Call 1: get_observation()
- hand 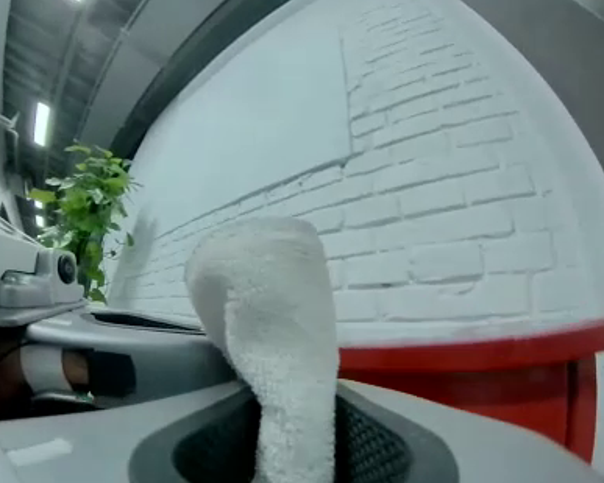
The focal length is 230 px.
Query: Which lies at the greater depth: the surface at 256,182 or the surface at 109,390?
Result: The surface at 256,182.
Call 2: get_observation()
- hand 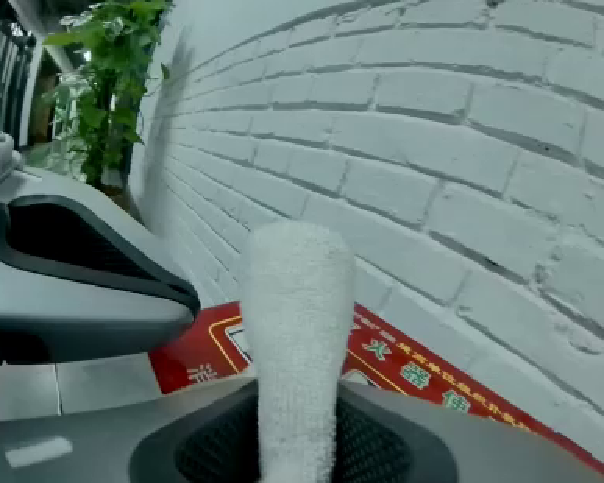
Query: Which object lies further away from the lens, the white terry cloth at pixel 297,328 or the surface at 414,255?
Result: The surface at 414,255.
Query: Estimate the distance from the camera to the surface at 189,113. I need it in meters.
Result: 0.794 m.
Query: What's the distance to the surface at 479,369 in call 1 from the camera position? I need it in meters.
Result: 0.103 m.
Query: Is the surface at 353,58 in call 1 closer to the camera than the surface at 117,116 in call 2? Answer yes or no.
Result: Yes.
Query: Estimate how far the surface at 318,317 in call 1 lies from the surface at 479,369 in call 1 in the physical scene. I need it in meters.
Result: 0.105 m.
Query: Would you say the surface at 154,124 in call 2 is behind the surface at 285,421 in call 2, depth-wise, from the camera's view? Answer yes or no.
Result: Yes.
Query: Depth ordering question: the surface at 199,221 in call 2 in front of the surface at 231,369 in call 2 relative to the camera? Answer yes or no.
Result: No.
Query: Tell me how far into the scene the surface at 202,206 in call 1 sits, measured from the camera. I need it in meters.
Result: 0.894 m.
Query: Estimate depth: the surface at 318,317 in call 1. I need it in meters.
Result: 0.086 m.
